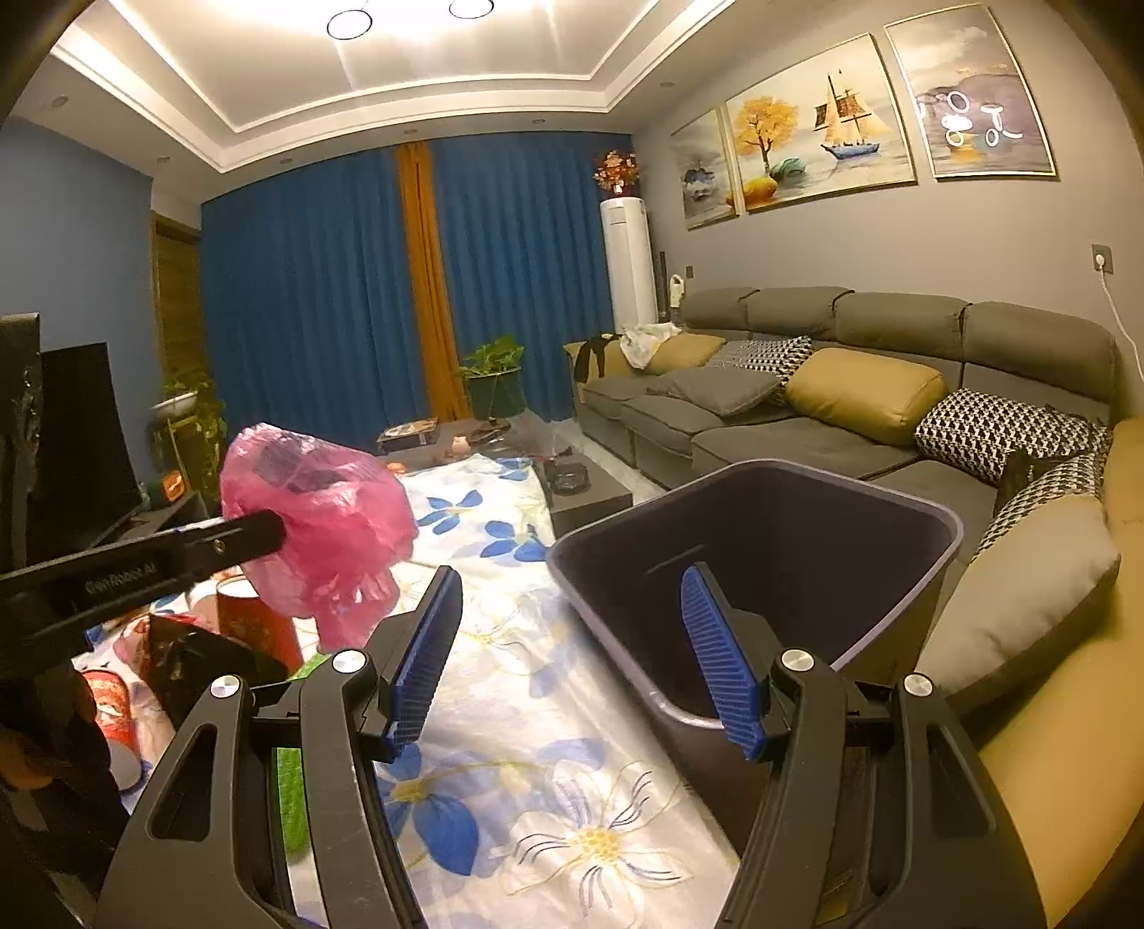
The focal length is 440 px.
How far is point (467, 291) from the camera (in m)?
3.053
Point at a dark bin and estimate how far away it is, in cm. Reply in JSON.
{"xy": [844, 562], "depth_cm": 30.5}
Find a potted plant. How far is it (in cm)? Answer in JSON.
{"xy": [490, 372], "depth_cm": 138.3}
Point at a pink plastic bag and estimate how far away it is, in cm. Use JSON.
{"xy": [347, 514], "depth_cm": 15.7}
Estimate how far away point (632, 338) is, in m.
2.720
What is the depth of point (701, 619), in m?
0.099
